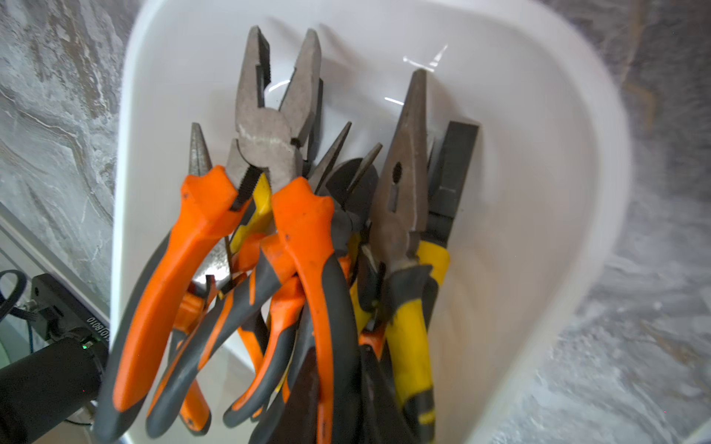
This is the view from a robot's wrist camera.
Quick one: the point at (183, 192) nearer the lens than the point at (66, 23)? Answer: yes
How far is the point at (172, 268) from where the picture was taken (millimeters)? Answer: 87
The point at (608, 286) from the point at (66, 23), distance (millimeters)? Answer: 375
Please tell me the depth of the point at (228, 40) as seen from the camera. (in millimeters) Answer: 107
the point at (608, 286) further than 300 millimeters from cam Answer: no
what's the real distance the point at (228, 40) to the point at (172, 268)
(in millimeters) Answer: 91
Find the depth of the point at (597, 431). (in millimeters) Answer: 125
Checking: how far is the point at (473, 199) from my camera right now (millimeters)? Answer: 122
